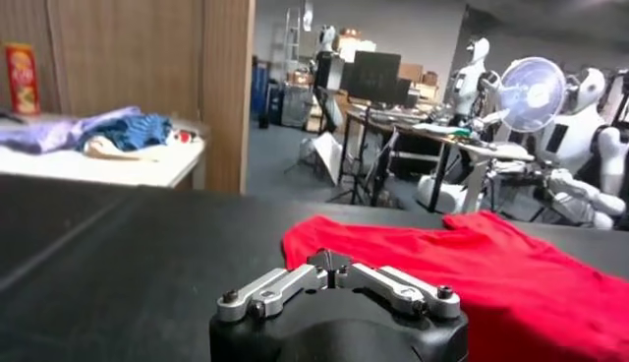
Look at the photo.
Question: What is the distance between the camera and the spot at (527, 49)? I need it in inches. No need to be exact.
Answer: 221 inches

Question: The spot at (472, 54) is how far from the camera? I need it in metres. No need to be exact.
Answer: 2.71 metres

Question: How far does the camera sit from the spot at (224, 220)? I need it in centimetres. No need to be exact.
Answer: 51 centimetres

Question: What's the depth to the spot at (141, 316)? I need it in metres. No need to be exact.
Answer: 0.30 metres

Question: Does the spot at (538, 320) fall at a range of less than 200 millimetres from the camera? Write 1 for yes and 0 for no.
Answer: 0

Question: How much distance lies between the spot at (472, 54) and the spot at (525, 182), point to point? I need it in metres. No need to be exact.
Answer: 1.60 metres

